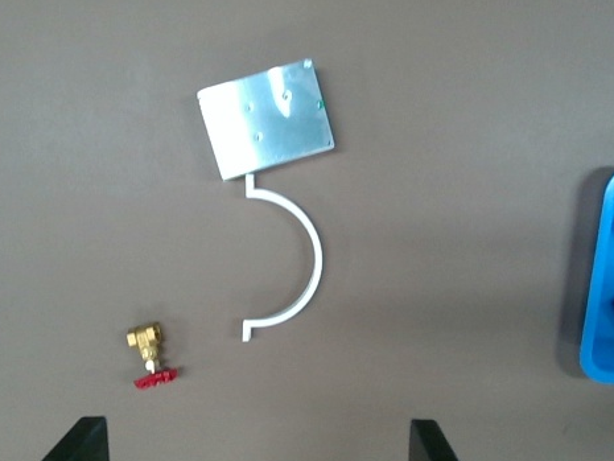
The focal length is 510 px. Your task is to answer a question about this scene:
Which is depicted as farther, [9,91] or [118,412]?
[118,412]

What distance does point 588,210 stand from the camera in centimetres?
62.9

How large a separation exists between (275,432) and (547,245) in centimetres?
41.2

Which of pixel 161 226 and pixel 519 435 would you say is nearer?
pixel 161 226

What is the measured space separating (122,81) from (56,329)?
1.030 feet

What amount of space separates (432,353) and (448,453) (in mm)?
537

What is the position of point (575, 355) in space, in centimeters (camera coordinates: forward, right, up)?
(64.7, 33.8, -15.9)

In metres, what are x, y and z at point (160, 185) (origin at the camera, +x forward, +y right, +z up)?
(0.608, -0.175, 0.053)

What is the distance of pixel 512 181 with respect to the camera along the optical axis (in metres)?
0.622

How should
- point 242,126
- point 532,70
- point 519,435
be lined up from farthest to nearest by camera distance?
point 519,435
point 532,70
point 242,126

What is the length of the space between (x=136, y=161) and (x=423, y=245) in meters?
0.358

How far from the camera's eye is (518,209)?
62.5cm

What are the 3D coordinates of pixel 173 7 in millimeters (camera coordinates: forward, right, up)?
(588, -152, 254)

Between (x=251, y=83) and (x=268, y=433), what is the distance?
1.406 feet

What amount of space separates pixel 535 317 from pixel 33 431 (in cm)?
65.5

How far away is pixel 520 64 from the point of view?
1.993 ft

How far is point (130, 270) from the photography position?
617 mm

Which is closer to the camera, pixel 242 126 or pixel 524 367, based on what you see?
pixel 242 126

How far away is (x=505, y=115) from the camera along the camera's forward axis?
61.3cm

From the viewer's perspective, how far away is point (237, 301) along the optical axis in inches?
24.63

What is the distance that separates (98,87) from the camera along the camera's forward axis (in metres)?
0.594

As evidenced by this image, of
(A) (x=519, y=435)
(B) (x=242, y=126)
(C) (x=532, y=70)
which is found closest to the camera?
(B) (x=242, y=126)

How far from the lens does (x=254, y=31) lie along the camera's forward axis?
594 millimetres
